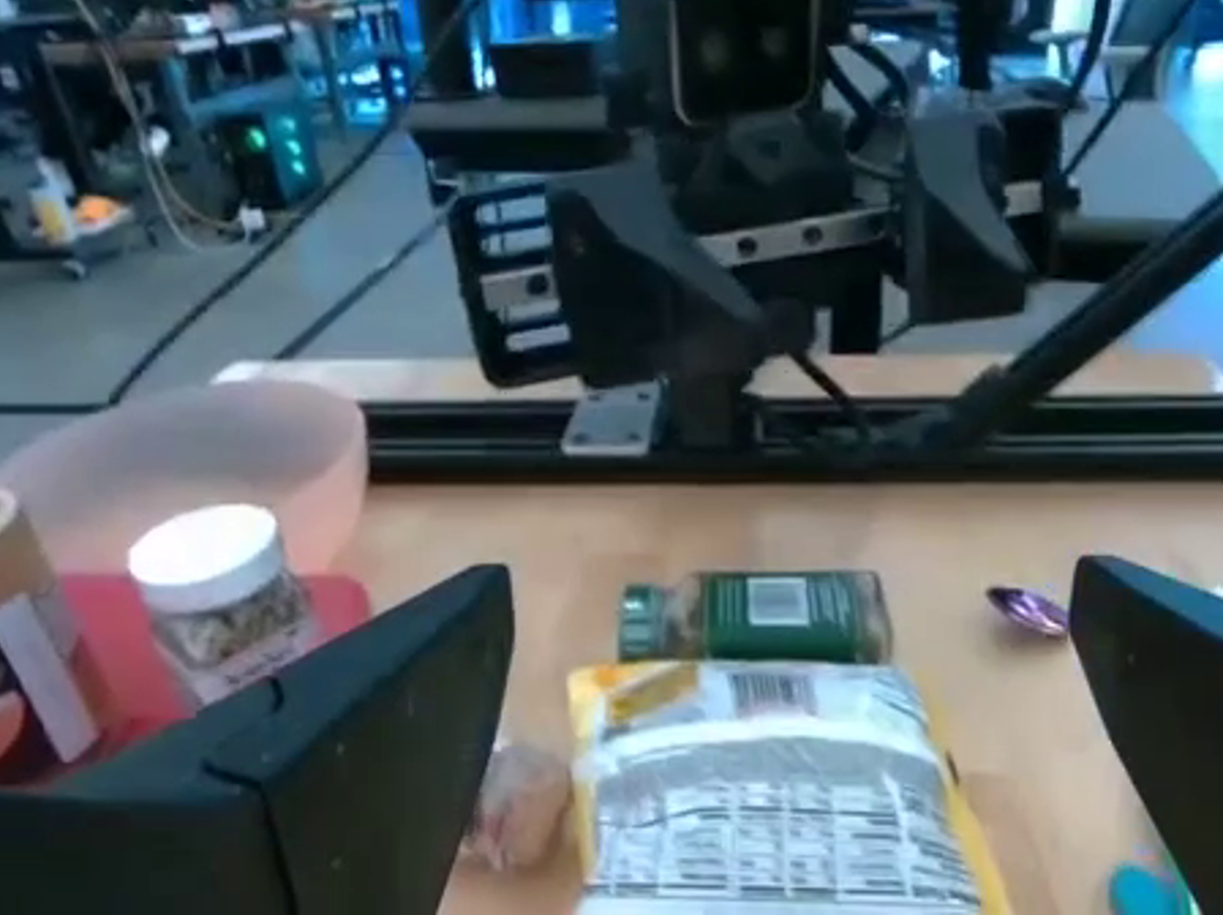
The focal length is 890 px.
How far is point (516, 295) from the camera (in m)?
0.249
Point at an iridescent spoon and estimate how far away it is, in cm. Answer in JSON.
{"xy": [1033, 611], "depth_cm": 39.1}
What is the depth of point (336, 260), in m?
3.640
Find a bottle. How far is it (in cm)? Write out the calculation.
Location: (810, 616)
Edge pixels: (619, 616), (889, 616)
Size in the image = 889 − 619 = 270 px
True size ≈ 10.8 cm
Depth = focal length × true size ÷ size in the image = 890 × 10.8 ÷ 270 = 35.6 cm
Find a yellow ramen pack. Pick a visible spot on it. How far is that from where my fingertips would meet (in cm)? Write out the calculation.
Where the fingertips would meet: at (786, 587), depth ≈ 11.0 cm
Yellow ramen pack: at (766, 782), depth ≈ 27.2 cm
Ahead = object depth − fingertip depth = 27.2 − 11.0 = 16.2 cm
Right of the fingertips ≈ 0.9 cm
Down from the fingertips ≈ 8.9 cm
Total distance = √(ahead² + right² + down²) = √(16.2² + 0.9² + 8.9²) = 18.5 cm
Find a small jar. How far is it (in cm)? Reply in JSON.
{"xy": [221, 592], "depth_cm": 27.7}
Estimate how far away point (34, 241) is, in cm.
355.3
